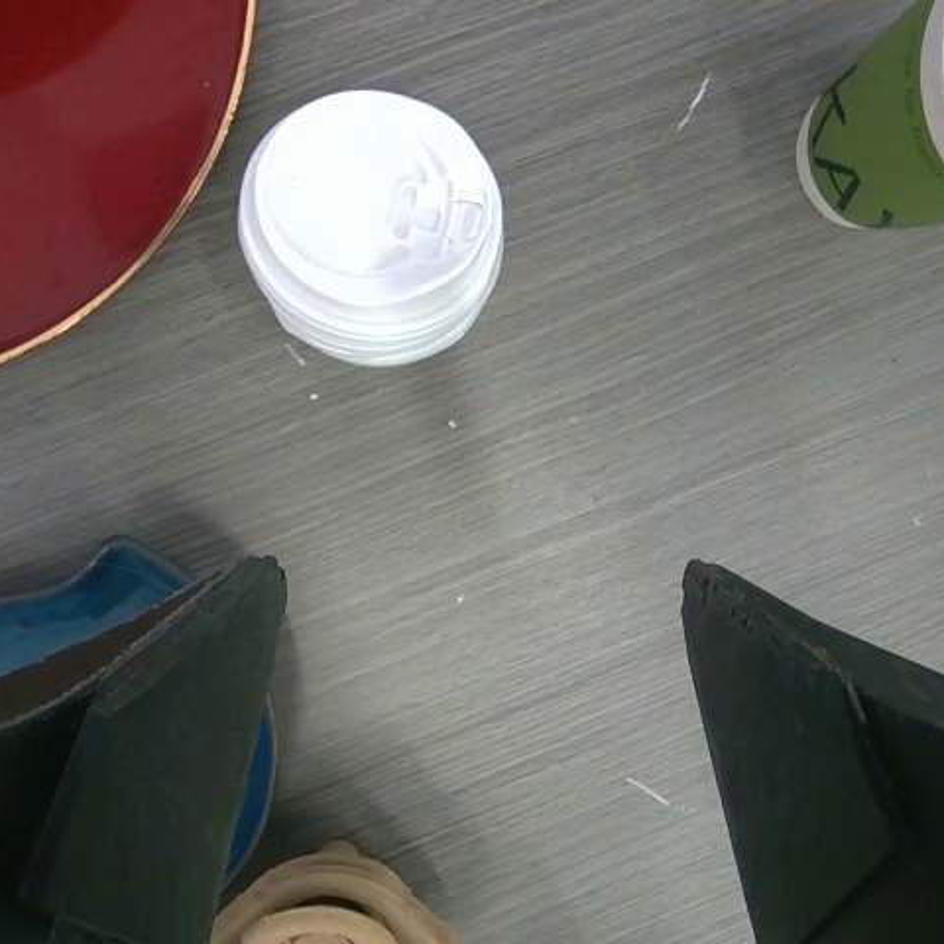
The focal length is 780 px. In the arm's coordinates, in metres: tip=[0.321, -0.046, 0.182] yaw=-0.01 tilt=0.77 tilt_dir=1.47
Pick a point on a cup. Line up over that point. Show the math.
Cup: pixel (370, 215)
Where the gripper would land: (449, 475)
Offset right in the image ≈ -0.027 m
Offset up in the image ≈ 0.093 m
Image right, in the arm's axes = (cos(yaw), sin(yaw)) = (cos(-0.01), sin(-0.01)) = (1.000, -0.010)
Image up, in the arm's axes = (-sin(yaw), cos(yaw)) = (0.010, 1.000)
Move = offset right × image right + offset up × image up = -0.027 × (1.000, -0.010) + 0.093 × (0.010, 1.000) = (-0.026, 0.093) m
Goal = tip + move = (0.321, -0.046) + (-0.026, 0.093) = (0.295, 0.047) m
Distance to move = √((-0.026)² + 0.093²) = 0.097 m
Lined up before the move (within 0.02 m)? 0.097 ≥ 0.02, so no
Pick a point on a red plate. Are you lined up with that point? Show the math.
Red plate: pixel (44, 136)
Where the gripper would land: (449, 475)
Offset right in the image ≈ -0.147 m
Offset up in the image ≈ 0.128 m
Image right, in the arm's axes = (cos(yaw), sin(yaw)) = (cos(-0.01), sin(-0.01)) = (1.000, -0.010)
Image up, in the arm's axes = (-sin(yaw), cos(yaw)) = (0.010, 1.000)
Move = offset right × image right + offset up × image up = -0.147 × (1.000, -0.010) + 0.128 × (0.010, 1.000) = (-0.146, 0.129) m
Goal = tip + move = (0.321, -0.046) + (-0.146, 0.129) = (0.175, 0.083) m
Distance to move = √((-0.146)² + 0.129²) = 0.195 m
Lined up (within 0.02 m)? 0.195 ≥ 0.02, so no
